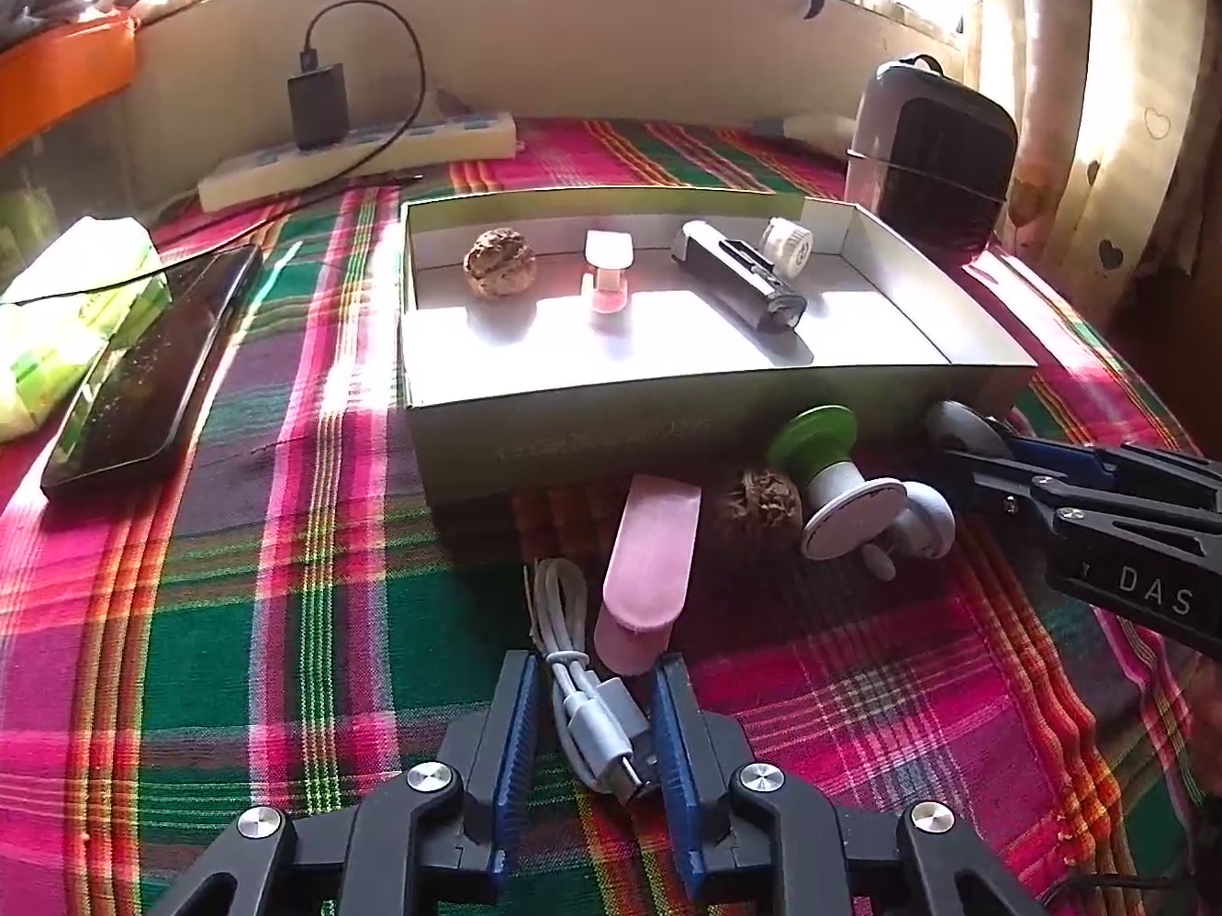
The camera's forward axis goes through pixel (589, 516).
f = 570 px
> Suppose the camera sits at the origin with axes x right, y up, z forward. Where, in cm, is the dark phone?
[-17.6, 3.8, 15.8]
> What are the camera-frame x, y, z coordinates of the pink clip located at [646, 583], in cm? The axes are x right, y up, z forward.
[1.1, -1.2, 12.0]
